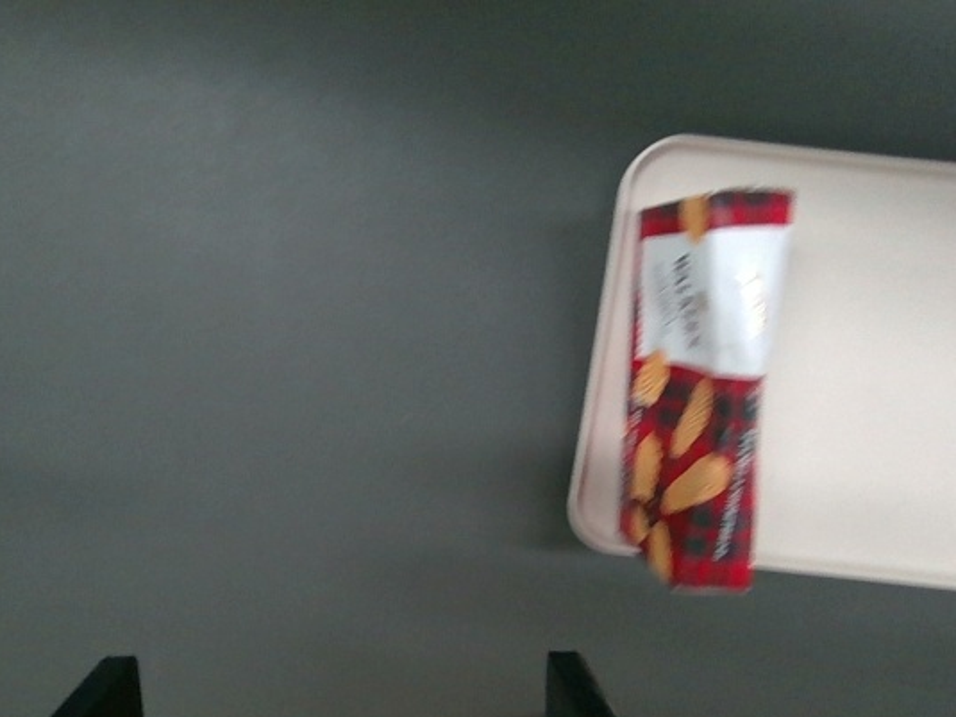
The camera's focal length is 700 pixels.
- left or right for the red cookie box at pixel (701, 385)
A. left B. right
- B
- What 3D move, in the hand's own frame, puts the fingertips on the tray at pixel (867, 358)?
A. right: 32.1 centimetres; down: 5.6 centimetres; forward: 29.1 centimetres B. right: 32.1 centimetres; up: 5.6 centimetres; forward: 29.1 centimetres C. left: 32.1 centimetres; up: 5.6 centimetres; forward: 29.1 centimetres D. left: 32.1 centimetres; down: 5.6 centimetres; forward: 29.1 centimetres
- B
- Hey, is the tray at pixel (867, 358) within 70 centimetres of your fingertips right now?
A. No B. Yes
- B
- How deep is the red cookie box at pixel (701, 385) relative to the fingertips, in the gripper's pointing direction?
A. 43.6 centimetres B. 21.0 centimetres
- B
